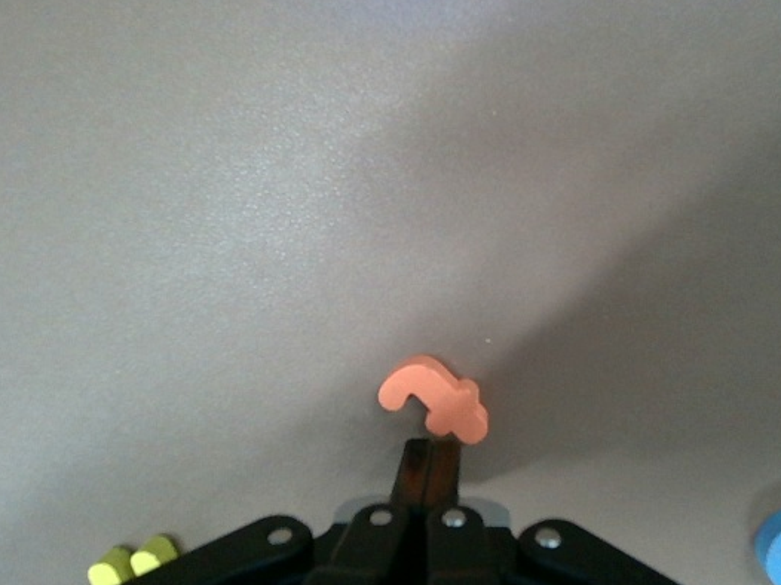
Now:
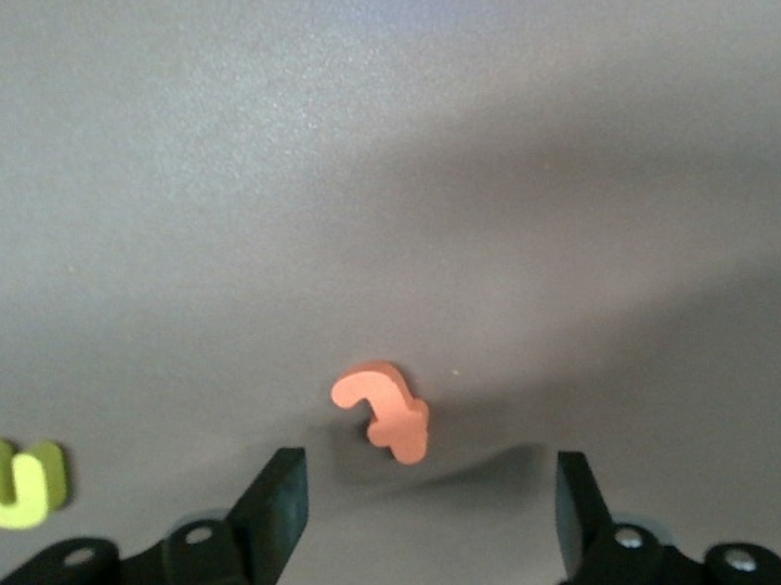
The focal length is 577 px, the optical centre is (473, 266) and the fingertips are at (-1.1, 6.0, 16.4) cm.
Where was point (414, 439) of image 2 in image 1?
[472, 417]
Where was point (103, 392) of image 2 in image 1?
[187, 474]
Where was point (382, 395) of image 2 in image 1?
[426, 385]
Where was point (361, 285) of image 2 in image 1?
[385, 280]
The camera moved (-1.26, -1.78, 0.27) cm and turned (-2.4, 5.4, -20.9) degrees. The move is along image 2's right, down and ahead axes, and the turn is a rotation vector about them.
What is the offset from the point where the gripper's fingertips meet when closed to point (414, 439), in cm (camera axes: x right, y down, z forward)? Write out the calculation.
Same point in image 1: (472, 417)
Lens distortion: small
With the camera's turn undone = (472, 417) rotated by (2.4, -5.4, 20.9) degrees = (369, 373)
Disparity in y = 373 − 439 = -66 px
Pixels from centre = 373 − 266 = 107 px
Depth = (focal length × move down − pixels from centre × move ahead) ÷ disparity = (577 × (-1.78) − 107 × 0.27) ÷ (-66) = (-1027.06 − 28.89) ÷ (-66) = -1055.95 ÷ (-66) = 16.0 cm
Right of the camera = (x − centre x) × depth ÷ focal length = (414 − 473) × 16.0 ÷ 577 = -1.6 cm
Down from the camera = (y − centre y) × depth ÷ focal length = (439 − 266) × 16.0 ÷ 577 = 4.8 cm
From the fingertips = (right, down, depth) − fingertips = (-1.6, 4.8, 16.0) − (-1.1, 6.0, 16.4) = (-0.5, -1.2, -0.4) cm
Is that point where the fingertips would close? maybe
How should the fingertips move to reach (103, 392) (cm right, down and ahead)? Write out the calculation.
Same point in image 1: (187, 474)
Lens distortion: small
With the camera's turn undone = (187, 474) rotated by (2.4, -5.4, 20.9) degrees = (65, 328)
Disparity in y = 328 − 392 = -64 px
Pixels from centre = 328 − 266 = 62 px
Depth = (focal length × move down − pixels from centre × move ahead) ÷ disparity = (577 × (-1.78) − 62 × 0.27) ÷ (-64) = (-1027.06 − 16.74) ÷ (-64) = -1043.8 ÷ (-64) = 16.3 cm
Right of the camera ≈ -10.6 cm
Down from the camera ≈ 3.6 cm
From the fingertips = (right, down, depth) − fingertips = (-10.6, 3.6, 16.3) − (-1.1, 6.0, 16.4) = (-9.5, -2.4, -0.1) cm
Is that point where the fingertips would close? no
